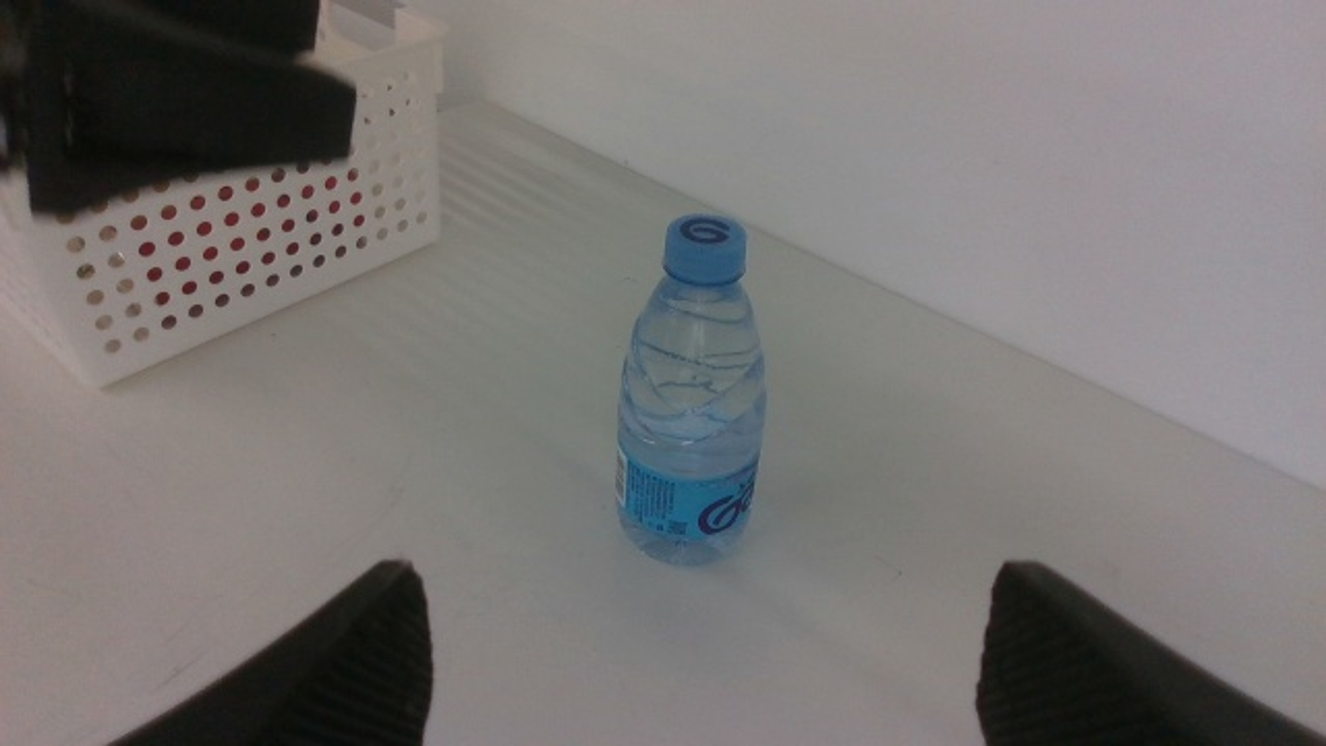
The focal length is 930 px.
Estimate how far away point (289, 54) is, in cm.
28.3
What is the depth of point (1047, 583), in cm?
10.7
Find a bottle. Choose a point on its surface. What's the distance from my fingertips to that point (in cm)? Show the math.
Where the fingertips would meet: pixel (707, 630), depth ≈ 11.9 cm
Bottle: pixel (693, 369), depth ≈ 36.9 cm
Forward = object depth - fingertip depth = 36.9 - 11.9 = 25.0 cm
Right of the fingertips ≈ 1.0 cm
Down from the fingertips ≈ -3.5 cm
Total distance = sqrt(forward^2 + right^2 + down^2) = sqrt(25.0^2 + 1.0^2 + (-3.5)^2) = 25.3 cm
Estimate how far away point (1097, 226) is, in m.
0.52
